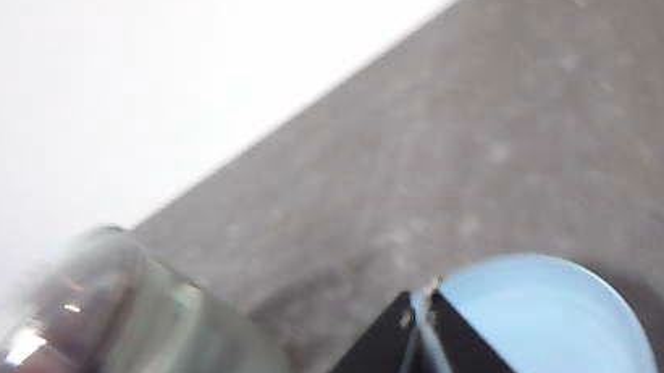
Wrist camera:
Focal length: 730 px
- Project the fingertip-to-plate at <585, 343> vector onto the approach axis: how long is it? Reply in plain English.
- 163 millimetres more.
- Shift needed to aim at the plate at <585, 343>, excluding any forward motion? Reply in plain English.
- Approximately 75 millimetres right and 120 millimetres down.
